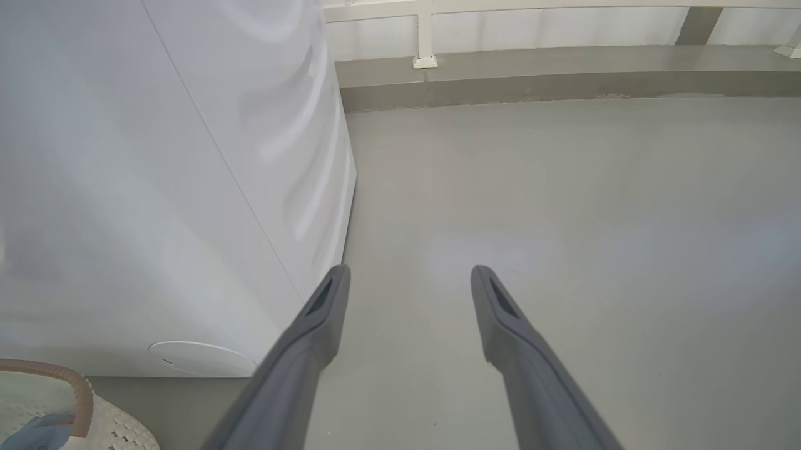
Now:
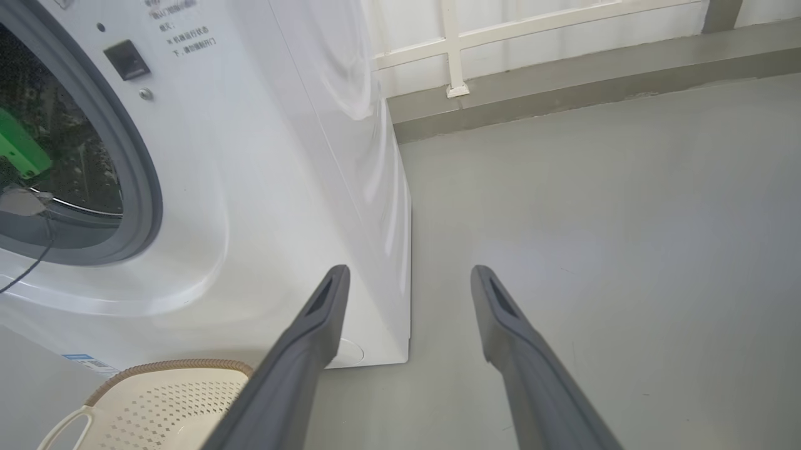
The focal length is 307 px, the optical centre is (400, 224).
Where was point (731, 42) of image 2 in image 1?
[704, 56]
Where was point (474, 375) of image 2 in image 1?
[396, 396]
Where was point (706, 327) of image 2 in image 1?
[664, 355]
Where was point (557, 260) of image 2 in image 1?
[509, 263]
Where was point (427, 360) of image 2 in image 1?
[342, 373]
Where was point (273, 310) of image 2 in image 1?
[109, 305]
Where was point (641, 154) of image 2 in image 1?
[607, 156]
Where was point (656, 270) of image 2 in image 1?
[615, 284]
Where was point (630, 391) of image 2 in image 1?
hidden
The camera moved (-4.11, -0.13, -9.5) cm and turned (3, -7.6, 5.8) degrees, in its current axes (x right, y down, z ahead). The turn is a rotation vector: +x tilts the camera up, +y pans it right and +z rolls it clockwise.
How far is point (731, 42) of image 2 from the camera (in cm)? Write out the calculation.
Match in image 1: (704, 56)
Lens distortion: too large to triangulate
Depth by eye: about 86.7 cm
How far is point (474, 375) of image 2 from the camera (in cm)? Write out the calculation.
Match in image 1: (396, 396)
Lens distortion: small
With the camera's turn undone = (396, 396) rotated by (-3, 7.6, -5.8) degrees = (456, 417)
Shift in y = 417 - 375 = 42 px
Pixels from centre = 417 - 224 = 193 px
Depth = (focal length * move down - pixels from centre * move ahead) / shift = (307 * (-0.13) - 193 * (-9.5)) / 42 = (-39.91 - (-1833.5)) / 42 = 1793.59 / 42 = 42.7 cm
